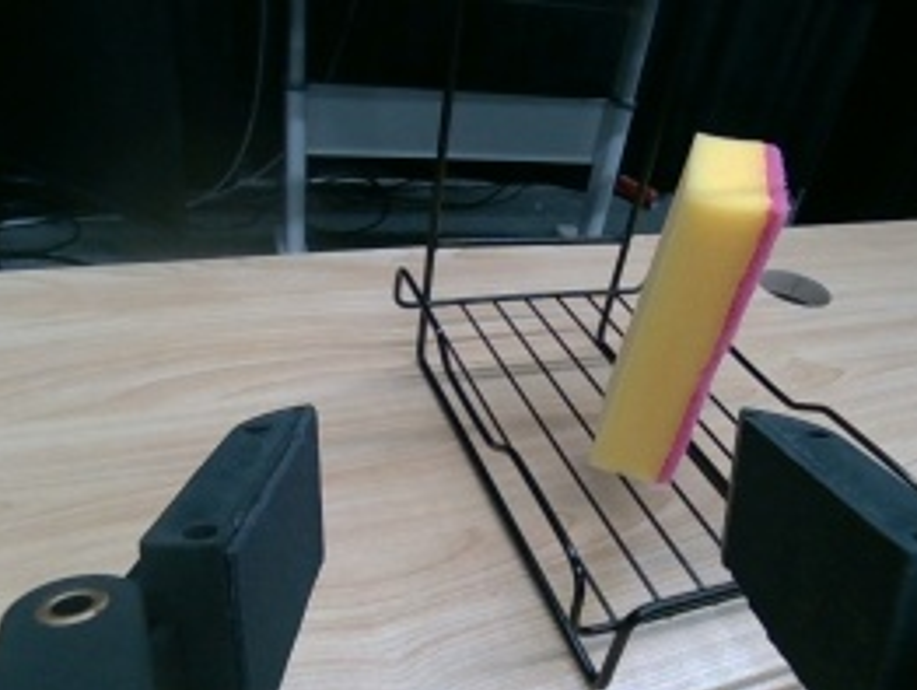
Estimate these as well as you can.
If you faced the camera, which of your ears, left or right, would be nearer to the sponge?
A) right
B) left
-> B
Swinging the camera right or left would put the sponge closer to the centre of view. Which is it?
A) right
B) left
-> A
